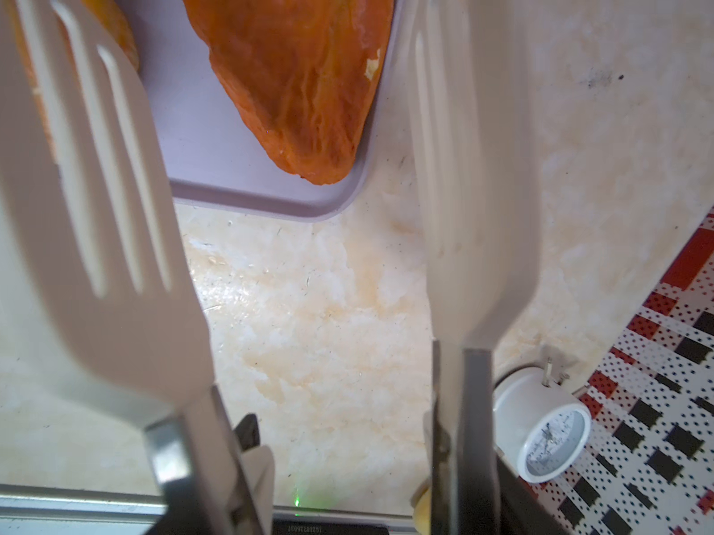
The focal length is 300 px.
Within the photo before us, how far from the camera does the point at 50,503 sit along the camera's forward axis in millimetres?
200

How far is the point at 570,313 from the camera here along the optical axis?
0.944 ft

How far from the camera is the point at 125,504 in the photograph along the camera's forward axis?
0.219 metres

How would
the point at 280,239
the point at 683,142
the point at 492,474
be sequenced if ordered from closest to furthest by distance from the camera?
the point at 492,474, the point at 280,239, the point at 683,142

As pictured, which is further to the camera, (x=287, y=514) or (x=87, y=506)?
(x=287, y=514)

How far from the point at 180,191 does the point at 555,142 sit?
0.250 metres

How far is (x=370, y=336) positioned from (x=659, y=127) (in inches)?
10.93

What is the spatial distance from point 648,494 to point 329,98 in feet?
1.533

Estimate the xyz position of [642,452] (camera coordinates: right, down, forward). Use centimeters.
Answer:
(30.7, 18.6, 33.5)

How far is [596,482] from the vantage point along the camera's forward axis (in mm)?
360

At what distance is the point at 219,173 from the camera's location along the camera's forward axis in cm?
16.1

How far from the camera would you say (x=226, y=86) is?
127 millimetres

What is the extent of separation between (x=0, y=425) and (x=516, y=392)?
0.371 m

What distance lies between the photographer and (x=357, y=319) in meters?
0.222

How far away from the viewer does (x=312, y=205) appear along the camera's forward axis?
0.180m

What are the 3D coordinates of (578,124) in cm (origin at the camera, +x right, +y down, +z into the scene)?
(16.0, -9.8, 22.0)

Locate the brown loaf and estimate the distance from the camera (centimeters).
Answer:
[300,84], 13.1 centimeters

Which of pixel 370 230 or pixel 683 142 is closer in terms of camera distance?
pixel 370 230
